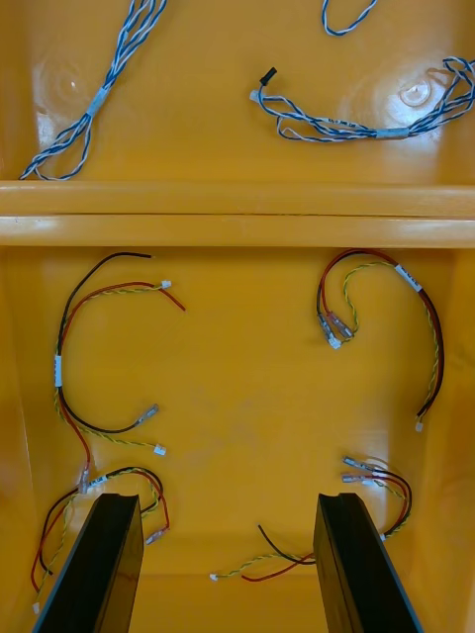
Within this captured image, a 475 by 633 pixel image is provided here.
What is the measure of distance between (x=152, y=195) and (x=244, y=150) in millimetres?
84

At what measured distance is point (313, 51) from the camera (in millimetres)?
228

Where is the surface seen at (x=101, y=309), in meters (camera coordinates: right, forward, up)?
(-0.086, 0.264, 0.005)

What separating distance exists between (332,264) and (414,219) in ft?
0.24

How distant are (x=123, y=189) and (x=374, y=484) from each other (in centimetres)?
27.4

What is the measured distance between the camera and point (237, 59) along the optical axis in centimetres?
22.9

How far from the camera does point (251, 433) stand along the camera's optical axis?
0.943ft

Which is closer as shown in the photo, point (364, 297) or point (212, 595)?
point (364, 297)

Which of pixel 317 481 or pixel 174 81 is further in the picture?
pixel 317 481

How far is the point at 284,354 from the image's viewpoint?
0.898 feet

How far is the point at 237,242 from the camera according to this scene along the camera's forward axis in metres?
0.19

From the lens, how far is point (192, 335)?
269 mm

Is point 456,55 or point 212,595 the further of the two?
point 212,595

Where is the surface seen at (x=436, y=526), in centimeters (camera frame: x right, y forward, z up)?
(15.4, 28.5, -15.6)

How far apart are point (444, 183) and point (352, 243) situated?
107mm

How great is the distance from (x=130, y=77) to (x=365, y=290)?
0.652 feet

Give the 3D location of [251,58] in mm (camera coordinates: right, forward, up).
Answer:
(13, 228, 152)

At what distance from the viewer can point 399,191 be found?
188 millimetres

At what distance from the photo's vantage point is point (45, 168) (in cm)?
24.1

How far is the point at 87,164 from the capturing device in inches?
9.53

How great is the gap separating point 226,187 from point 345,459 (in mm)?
219
